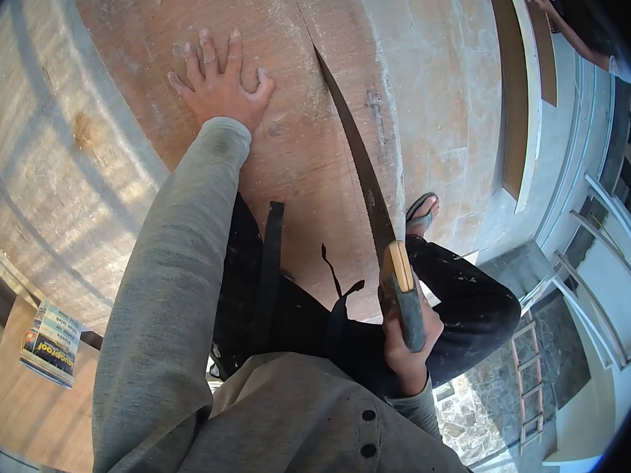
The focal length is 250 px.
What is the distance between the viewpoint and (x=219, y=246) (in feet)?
0.727

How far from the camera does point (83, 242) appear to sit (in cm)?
42.2

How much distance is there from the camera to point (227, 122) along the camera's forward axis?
0.947 feet

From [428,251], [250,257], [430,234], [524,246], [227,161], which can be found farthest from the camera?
[524,246]

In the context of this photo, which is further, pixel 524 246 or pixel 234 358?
pixel 524 246

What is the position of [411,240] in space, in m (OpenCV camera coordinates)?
(0.281, 0.010, 0.678)

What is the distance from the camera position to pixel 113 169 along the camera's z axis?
0.333 metres

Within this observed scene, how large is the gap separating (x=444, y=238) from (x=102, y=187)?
1083 millimetres

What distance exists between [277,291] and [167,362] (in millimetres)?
204

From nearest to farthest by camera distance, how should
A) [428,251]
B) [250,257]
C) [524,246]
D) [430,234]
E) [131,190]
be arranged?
[250,257]
[131,190]
[428,251]
[430,234]
[524,246]

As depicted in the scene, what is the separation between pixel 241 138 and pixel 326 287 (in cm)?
49.0

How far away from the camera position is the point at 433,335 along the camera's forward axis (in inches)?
10.28

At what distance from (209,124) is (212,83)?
0.195ft

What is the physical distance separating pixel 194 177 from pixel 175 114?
16.1cm

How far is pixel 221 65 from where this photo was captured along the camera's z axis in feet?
0.853

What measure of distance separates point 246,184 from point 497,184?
1.116m

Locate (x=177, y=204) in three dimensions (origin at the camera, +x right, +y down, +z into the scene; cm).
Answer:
(-13.1, -3.2, 20.5)

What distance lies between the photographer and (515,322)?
1.069ft

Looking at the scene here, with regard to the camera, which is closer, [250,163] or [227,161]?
[227,161]

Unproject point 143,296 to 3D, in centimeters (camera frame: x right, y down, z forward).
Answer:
(-12.8, 4.6, 14.6)

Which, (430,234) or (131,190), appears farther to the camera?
(430,234)

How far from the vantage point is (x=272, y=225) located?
37.3 cm

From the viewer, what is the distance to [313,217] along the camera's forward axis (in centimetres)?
49.6
